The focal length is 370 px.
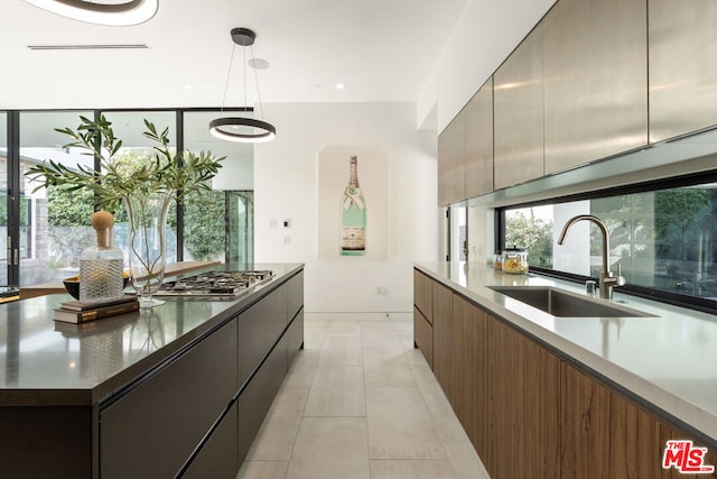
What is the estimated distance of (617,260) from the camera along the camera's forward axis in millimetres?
1887

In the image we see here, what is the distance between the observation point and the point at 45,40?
11.4 feet

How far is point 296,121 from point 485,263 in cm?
321

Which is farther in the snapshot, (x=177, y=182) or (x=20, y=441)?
(x=177, y=182)

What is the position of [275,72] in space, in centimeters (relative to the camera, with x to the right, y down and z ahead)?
(-93, -186, 415)

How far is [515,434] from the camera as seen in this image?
1.30 meters

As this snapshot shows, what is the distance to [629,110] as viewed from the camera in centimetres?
113

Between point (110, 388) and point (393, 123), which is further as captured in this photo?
point (393, 123)

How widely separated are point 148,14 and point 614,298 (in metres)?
2.45

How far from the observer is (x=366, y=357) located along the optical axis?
3439 millimetres

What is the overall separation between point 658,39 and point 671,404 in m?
0.95

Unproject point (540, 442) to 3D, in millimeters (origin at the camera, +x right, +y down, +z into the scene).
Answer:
(549, 612, 1122)

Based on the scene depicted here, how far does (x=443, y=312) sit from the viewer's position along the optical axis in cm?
243

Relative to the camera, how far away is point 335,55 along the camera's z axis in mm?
3766

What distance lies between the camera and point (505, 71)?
2094mm

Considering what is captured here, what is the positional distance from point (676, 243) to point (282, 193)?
429 cm

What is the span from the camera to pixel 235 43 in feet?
11.4

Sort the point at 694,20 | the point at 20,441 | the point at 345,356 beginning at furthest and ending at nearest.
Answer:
1. the point at 345,356
2. the point at 694,20
3. the point at 20,441

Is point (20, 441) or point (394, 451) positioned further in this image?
point (394, 451)

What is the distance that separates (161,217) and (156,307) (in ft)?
1.17

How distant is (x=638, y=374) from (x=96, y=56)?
4.89m

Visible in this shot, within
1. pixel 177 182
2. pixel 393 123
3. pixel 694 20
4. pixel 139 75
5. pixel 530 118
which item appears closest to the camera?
pixel 694 20

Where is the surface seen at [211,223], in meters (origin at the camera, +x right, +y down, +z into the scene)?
(-2.11, -0.22, 5.32)
